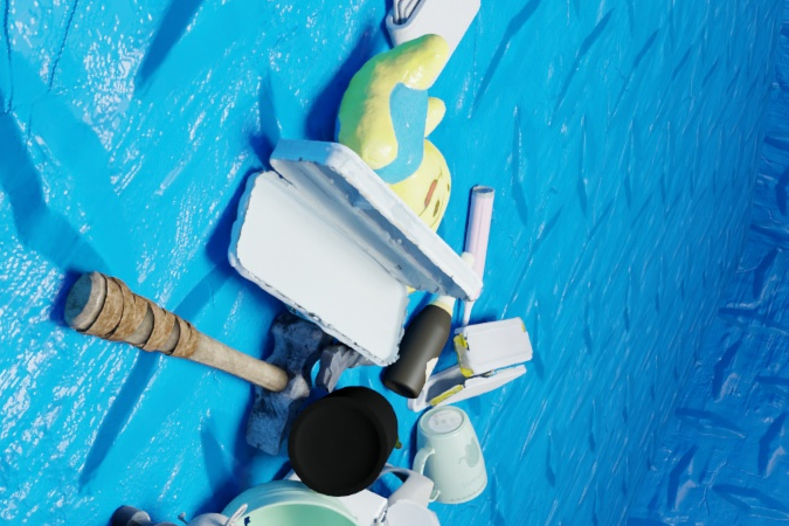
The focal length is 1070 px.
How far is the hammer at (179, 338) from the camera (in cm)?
82.6
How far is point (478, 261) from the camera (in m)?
1.29
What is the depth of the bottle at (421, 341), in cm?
121.7
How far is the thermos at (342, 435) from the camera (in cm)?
100.8
